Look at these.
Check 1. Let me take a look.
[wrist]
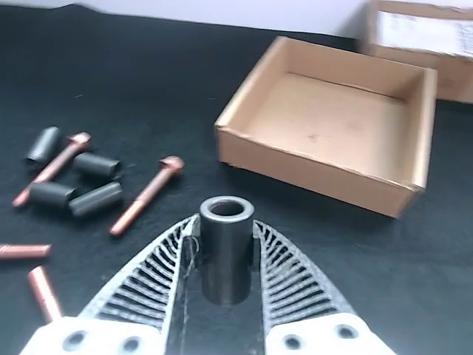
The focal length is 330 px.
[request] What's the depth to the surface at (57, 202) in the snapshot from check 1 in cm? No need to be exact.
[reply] Roughly 27 cm.
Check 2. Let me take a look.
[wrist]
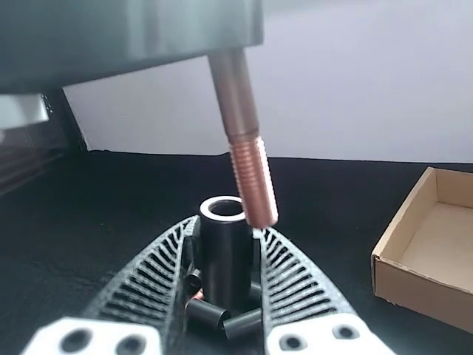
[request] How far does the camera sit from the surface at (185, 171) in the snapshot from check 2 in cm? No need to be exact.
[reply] Roughly 62 cm.
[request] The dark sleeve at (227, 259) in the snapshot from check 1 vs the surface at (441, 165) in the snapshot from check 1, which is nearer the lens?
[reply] The dark sleeve at (227, 259) in the snapshot from check 1.
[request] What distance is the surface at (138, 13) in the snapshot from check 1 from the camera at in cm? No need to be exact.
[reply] Roughly 50 cm.
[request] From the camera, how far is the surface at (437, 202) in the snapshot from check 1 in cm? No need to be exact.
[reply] Roughly 27 cm.
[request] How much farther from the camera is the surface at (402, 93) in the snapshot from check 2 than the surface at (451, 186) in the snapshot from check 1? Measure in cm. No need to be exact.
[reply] 15 cm.
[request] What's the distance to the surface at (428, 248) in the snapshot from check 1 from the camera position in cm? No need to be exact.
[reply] Roughly 25 cm.
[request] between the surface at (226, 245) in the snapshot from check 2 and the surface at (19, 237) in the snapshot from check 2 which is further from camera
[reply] The surface at (19, 237) in the snapshot from check 2.
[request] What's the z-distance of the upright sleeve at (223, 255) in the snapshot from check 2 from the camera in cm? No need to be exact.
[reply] Roughly 12 cm.
